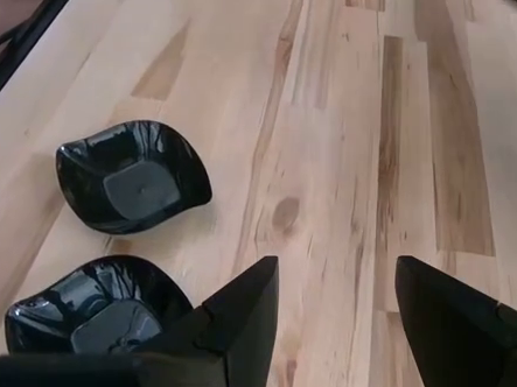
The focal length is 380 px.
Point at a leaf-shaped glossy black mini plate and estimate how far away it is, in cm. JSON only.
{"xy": [130, 170], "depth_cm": 27.6}
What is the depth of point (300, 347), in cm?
23.0
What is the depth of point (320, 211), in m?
0.28
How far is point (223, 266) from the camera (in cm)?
25.2
